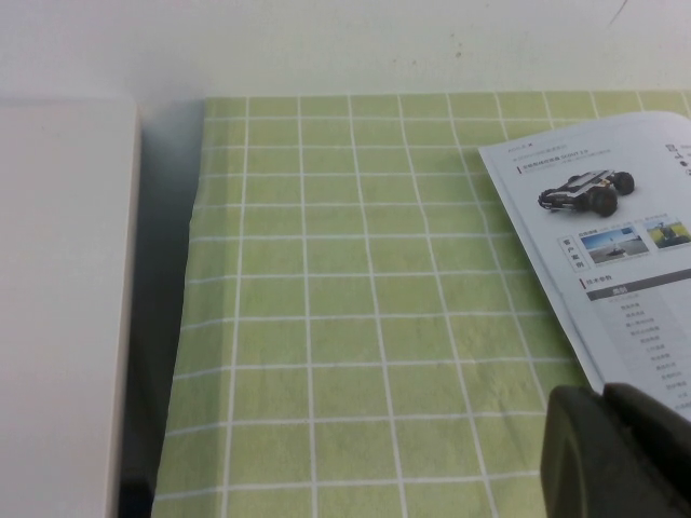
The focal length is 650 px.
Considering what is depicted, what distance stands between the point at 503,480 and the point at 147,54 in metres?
0.472

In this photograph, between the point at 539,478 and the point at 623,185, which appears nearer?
the point at 539,478

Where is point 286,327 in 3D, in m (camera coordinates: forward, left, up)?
(0.440, 0.037, -0.040)

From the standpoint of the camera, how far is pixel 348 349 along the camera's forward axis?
43.0 cm

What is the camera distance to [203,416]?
0.393m

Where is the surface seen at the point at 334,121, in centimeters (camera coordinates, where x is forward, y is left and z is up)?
(61.7, 0.7, 13.9)

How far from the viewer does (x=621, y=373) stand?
400 mm

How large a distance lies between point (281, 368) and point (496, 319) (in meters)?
0.152

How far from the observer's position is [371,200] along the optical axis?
0.539m

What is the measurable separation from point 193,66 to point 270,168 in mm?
135

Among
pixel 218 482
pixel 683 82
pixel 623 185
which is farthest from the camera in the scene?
pixel 683 82

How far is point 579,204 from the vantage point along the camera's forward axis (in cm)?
49.7

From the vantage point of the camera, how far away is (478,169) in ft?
1.879

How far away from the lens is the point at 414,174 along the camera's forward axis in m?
0.566

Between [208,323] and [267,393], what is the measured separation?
7.1cm

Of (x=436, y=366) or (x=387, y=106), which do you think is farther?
(x=387, y=106)

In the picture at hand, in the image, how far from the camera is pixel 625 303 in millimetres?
432
